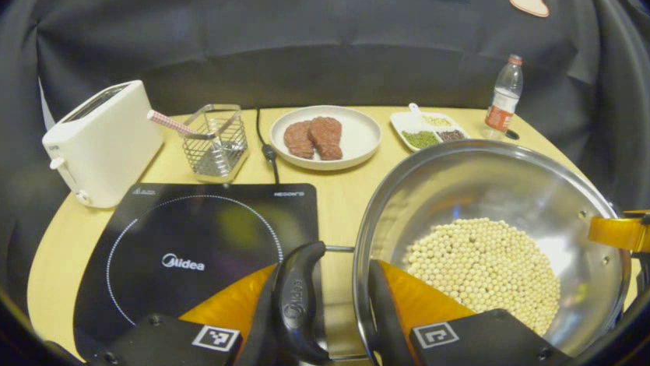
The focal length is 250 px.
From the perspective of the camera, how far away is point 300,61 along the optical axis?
50.2 centimetres

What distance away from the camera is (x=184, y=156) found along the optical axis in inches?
17.49

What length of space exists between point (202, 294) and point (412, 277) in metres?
0.190

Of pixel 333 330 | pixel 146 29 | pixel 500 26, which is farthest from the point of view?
pixel 500 26

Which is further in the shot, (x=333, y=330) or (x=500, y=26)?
(x=500, y=26)

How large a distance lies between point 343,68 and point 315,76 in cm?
7.0

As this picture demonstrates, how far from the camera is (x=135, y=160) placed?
1.210ft

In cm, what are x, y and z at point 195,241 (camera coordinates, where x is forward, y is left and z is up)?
(24.5, 14.2, -7.8)

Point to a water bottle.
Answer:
[505,95]

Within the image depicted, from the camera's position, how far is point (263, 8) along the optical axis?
0.398 meters

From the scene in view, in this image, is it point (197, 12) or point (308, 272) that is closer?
point (308, 272)

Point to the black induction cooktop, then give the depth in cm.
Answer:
[196, 248], 23.8 cm

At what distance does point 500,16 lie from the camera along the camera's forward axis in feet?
1.314

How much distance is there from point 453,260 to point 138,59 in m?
0.759

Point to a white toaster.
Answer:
(103, 139)

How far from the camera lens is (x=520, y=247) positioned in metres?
0.195

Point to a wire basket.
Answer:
(216, 142)

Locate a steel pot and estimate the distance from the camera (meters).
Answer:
(523, 193), 0.216 meters

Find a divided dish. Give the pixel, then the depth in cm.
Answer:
(430, 130), 49.7 cm

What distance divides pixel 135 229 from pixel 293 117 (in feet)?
1.295

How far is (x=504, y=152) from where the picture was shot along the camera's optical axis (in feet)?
0.689

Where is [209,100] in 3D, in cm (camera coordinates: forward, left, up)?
(54.9, 29.5, 22.9)

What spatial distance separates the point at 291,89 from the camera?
55.4 centimetres
